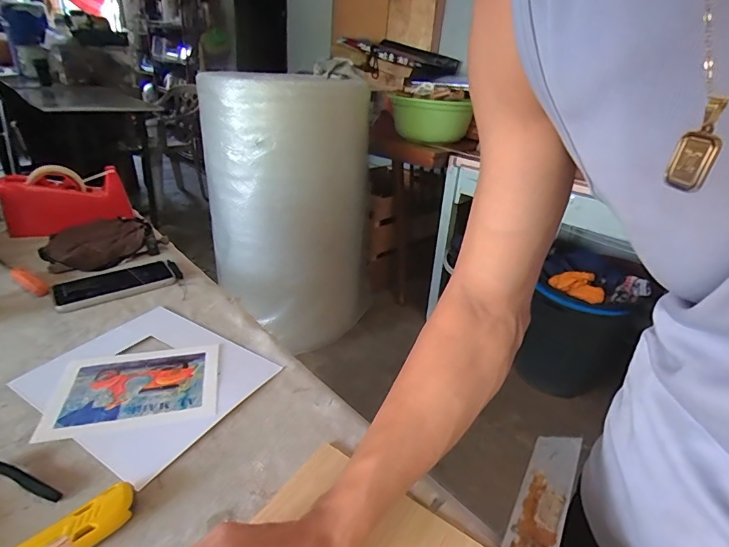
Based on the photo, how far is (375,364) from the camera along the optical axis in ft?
5.935

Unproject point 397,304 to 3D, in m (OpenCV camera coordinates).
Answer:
(0.164, 0.157, 2.105)

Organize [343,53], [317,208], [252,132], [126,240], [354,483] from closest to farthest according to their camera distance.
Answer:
[354,483] → [126,240] → [252,132] → [317,208] → [343,53]

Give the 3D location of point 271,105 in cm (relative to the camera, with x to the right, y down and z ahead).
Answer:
(-30.0, -53.8, 134.6)

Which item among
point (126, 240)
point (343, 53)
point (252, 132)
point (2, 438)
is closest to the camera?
point (2, 438)

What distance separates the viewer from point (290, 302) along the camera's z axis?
1624 mm

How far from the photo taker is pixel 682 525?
305 millimetres

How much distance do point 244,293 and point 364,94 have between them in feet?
2.935

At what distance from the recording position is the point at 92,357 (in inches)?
19.94

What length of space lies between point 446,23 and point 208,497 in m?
2.692

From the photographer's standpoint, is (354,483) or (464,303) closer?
(354,483)

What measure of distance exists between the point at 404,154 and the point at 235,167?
86.9cm

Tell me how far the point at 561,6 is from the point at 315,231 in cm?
148.4

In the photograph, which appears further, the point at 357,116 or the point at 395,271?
the point at 395,271

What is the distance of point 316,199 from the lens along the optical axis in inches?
63.73

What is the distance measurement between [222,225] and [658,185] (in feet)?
4.825

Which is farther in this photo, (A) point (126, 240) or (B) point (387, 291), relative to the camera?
(B) point (387, 291)

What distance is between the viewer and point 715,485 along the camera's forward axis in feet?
0.967

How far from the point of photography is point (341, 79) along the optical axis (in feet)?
5.116

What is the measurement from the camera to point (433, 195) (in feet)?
7.385

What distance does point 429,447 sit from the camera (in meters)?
0.322

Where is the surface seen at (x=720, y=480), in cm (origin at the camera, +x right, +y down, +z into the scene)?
(24.9, 14.4, 29.3)

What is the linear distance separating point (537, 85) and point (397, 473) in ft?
0.893
